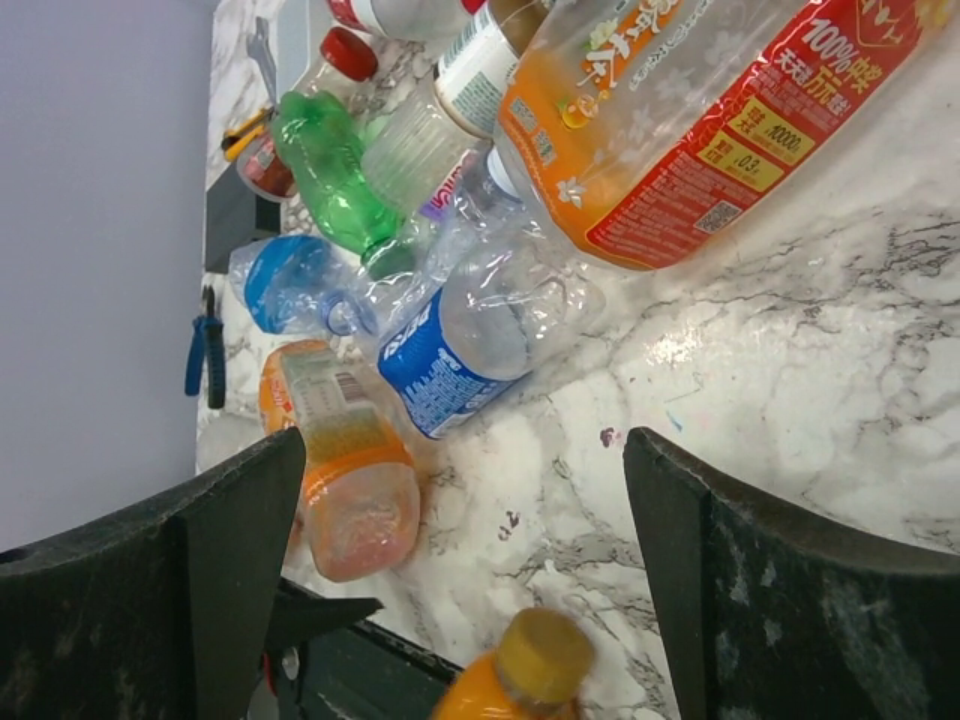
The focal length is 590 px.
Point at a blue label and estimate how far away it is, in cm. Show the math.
Position in the image: (441, 393)
Edge pixels: (405, 328), (473, 413)
Apparent span = sqrt((473 - 405)^2 + (413 - 328)^2) = 109 px
Actual span ≈ 5.8 cm
Distance from the camera = focal length * actual span / apparent span = 590 * 5.8 / 109 = 31.4 cm
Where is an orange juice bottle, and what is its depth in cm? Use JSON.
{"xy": [357, 494], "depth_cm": 32.8}
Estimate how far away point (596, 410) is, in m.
0.28
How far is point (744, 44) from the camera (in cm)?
16.8
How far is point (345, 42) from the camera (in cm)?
43.2
